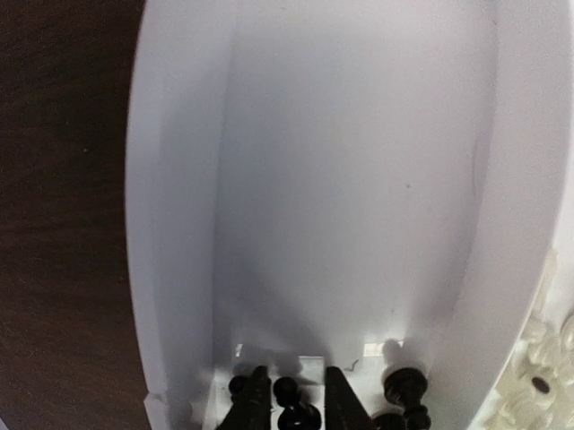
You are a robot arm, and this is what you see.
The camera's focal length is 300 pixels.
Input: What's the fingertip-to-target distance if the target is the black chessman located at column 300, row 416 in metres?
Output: 0.015
